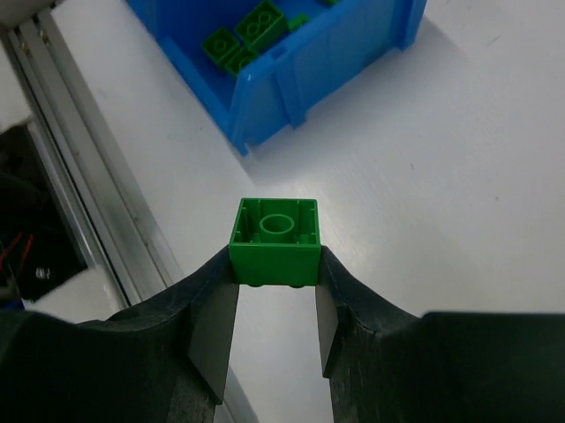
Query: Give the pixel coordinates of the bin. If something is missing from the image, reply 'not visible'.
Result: (291,70)
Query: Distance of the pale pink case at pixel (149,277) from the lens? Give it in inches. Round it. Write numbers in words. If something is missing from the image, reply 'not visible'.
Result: not visible
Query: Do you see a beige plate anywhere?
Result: No.
